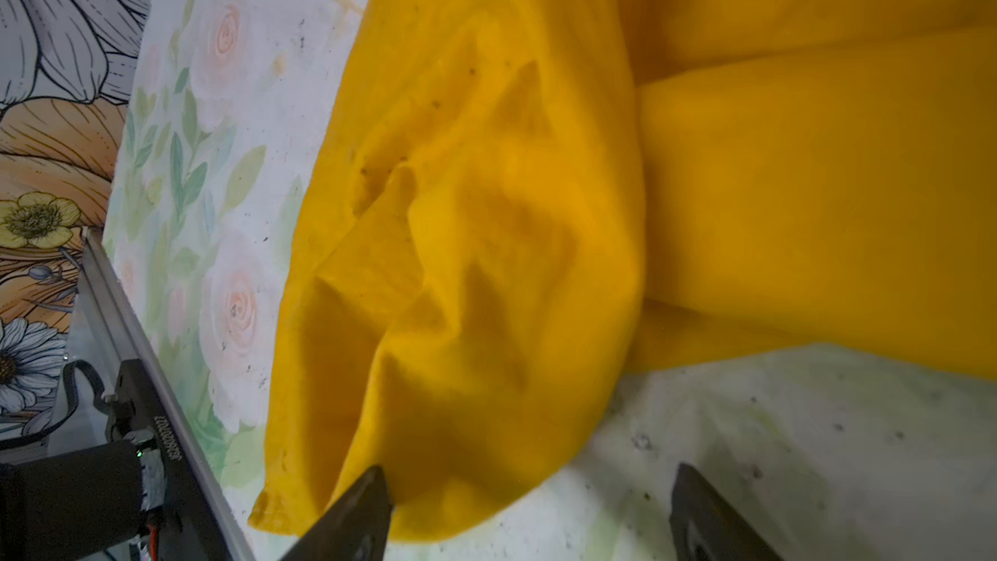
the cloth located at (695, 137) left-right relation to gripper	right
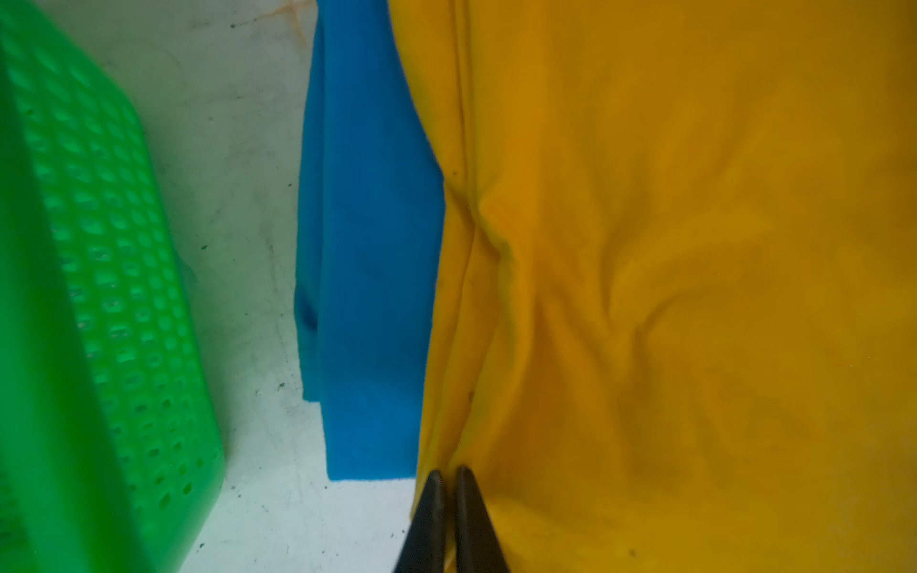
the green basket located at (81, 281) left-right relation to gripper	left
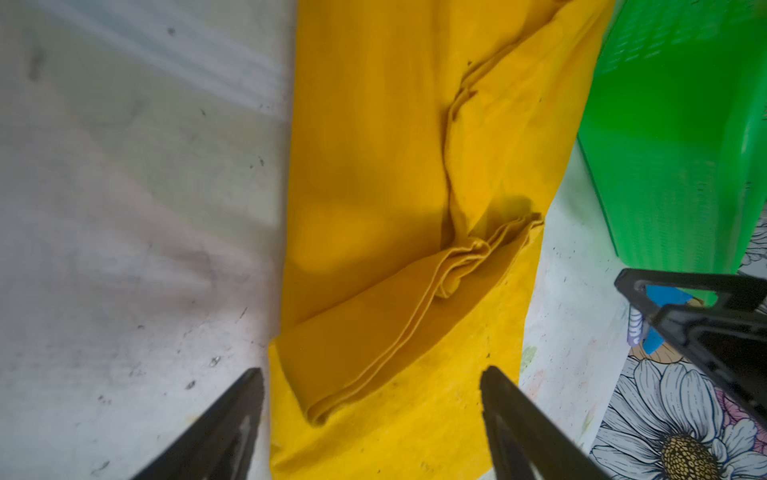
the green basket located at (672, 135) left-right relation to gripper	right
